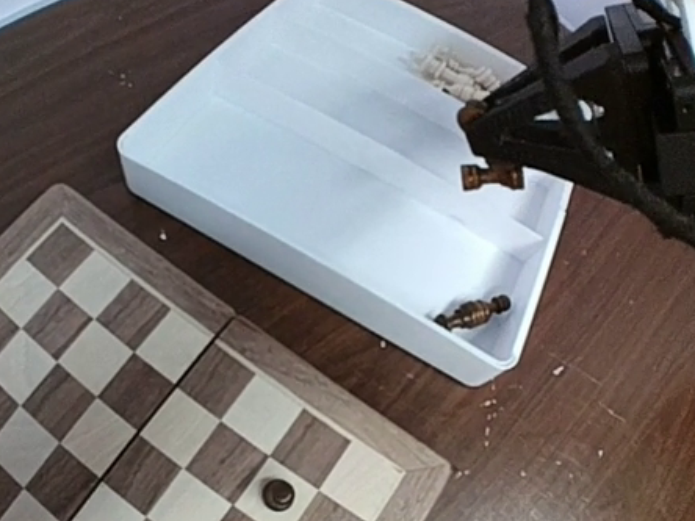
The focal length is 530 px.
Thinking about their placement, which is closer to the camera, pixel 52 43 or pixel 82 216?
pixel 82 216

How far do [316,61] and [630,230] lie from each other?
0.300 m

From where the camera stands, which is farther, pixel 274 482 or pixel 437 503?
pixel 437 503

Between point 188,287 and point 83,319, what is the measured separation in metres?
0.061

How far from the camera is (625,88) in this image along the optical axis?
0.549 ft

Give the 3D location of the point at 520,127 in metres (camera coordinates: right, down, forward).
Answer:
(0.073, -0.057, 0.211)

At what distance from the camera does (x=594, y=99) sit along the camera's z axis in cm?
17.7

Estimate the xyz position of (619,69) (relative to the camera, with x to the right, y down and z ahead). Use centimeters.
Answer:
(9.7, -7.0, 16.5)

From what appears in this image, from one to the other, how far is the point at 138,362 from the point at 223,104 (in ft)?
0.679

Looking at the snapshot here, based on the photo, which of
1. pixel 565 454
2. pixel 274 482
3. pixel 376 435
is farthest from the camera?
pixel 565 454

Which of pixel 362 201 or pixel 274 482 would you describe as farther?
pixel 362 201

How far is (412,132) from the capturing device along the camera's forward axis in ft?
1.301

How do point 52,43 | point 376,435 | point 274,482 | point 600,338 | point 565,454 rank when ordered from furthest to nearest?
point 52,43 > point 600,338 > point 565,454 > point 376,435 > point 274,482

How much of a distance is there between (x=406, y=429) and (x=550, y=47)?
8.96 inches

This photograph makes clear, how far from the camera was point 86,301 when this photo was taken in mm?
260

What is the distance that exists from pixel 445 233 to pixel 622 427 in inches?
7.34

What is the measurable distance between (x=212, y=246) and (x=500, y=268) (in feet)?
0.631

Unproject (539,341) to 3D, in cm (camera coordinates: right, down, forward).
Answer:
(13.0, 5.4, 33.9)

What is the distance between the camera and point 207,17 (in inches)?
16.64

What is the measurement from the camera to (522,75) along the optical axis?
21.9 cm

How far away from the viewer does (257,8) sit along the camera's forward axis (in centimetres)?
44.1

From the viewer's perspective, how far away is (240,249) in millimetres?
314

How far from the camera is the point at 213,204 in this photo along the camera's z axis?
0.944 ft
